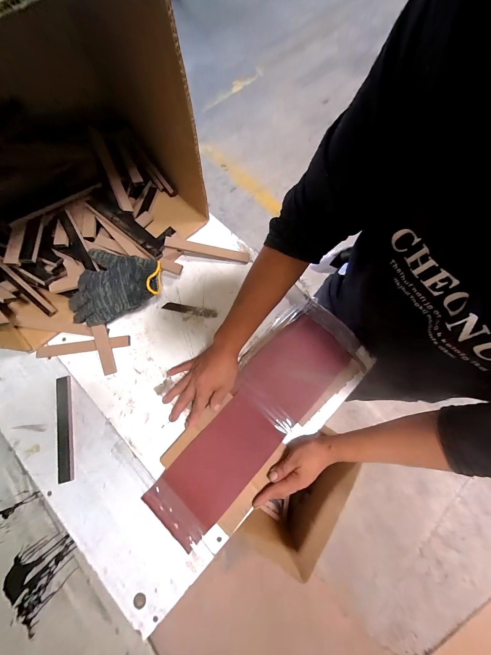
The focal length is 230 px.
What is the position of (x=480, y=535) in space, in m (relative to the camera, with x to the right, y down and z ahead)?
(1.056, 0.932, 1.041)

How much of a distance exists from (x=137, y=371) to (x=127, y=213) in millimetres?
317

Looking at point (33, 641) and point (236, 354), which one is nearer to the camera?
point (236, 354)

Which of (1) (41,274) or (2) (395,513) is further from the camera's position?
(2) (395,513)

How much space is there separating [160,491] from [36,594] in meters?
0.944

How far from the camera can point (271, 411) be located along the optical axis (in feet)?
1.379

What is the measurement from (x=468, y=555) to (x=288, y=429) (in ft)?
4.604

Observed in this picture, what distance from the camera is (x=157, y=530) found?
37.5cm

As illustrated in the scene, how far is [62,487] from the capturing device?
0.386m

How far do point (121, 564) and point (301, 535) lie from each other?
0.977 m

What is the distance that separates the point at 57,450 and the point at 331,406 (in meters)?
0.490

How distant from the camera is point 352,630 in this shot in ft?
3.553

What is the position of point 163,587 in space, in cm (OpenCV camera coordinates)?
(-12.7, 40.0, 35.7)

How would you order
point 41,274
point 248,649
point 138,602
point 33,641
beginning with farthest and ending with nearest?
point 248,649 → point 33,641 → point 41,274 → point 138,602

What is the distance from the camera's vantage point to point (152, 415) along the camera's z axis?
0.423 meters

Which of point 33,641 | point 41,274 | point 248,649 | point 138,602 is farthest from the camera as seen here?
point 248,649

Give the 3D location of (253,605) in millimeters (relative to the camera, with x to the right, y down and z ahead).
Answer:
(37, 1320, 1102)

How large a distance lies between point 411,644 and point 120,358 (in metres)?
1.604

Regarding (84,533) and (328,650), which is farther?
(328,650)

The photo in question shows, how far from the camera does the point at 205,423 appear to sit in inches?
16.03

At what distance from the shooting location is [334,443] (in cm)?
36.8

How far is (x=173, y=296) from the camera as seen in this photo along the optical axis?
1.575ft

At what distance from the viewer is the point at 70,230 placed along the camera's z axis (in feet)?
1.421
